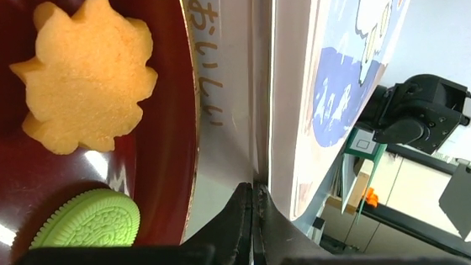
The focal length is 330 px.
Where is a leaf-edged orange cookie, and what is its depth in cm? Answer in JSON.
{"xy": [86, 71], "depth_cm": 8.8}
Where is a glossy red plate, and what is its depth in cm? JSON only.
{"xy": [177, 113], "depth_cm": 12.7}
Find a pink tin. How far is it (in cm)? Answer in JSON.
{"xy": [346, 71], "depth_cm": 14.9}
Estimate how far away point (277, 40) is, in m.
0.098
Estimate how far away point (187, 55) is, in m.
0.109
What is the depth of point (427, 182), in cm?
347.3
